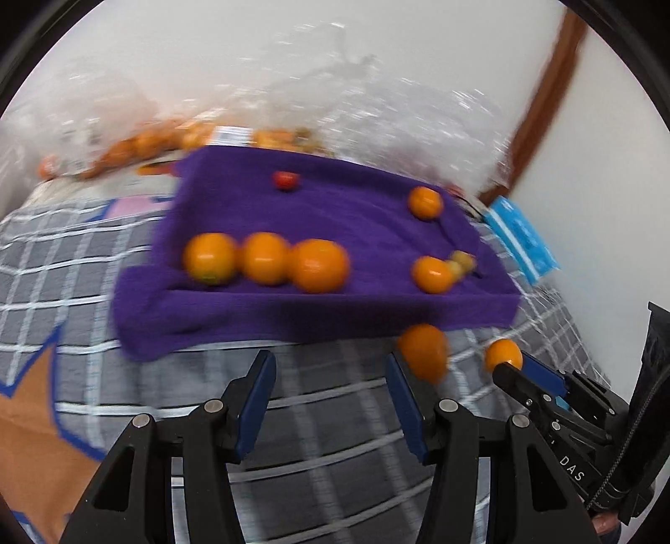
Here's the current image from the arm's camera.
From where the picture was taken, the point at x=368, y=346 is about 6.8 inches away.
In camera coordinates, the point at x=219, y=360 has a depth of 5.2 inches.
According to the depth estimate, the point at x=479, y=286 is 10.1 inches from the camera.
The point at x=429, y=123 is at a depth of 10.9 inches.
